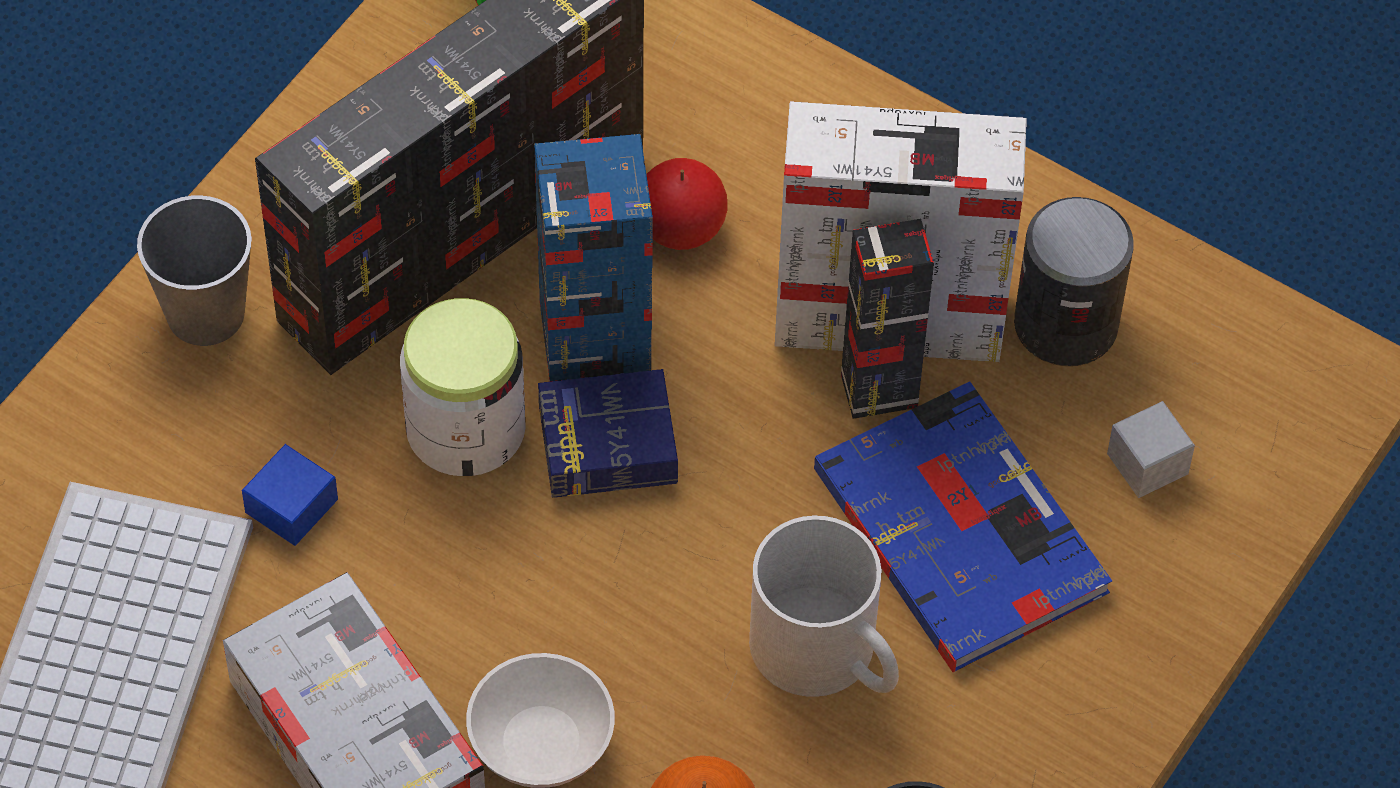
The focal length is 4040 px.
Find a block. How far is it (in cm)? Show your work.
Pixel: (290, 494)
Edge pixels: (263, 523), (316, 465)
Apparent size = sqrt((316 - 263)**2 + (523 - 465)**2) = 79 px
Physical size ~ 5.4 cm
Depth = focal length * physical size / apparent size = 4040 * 5.4 / 79 = 276.2 cm
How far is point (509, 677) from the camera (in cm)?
268.3
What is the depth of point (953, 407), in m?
2.810
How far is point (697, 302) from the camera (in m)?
2.874
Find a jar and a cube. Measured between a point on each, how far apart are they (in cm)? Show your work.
Jar: pixel (463, 387), depth ~ 270.3 cm
Cube: pixel (1150, 449), depth ~ 276.5 cm
Offset across the image ~ 46.8 cm
Depth offset = 276.5 - 270.3 = 6.2 cm
Straight-line distance = sqrt(offset across the image**2 + depth offset**2) = sqrt(46.8**2 + 6.2**2) = 47.2 cm
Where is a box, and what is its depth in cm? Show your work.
Pixel: (594, 256)
Edge pixels: (538, 259), (651, 255)
Apparent size = sqrt((651 - 538)**2 + (259 - 255)**2) = 113 px
Physical size ~ 7.6 cm
Depth = focal length * physical size / apparent size = 4040 * 7.6 / 113 = 271.7 cm
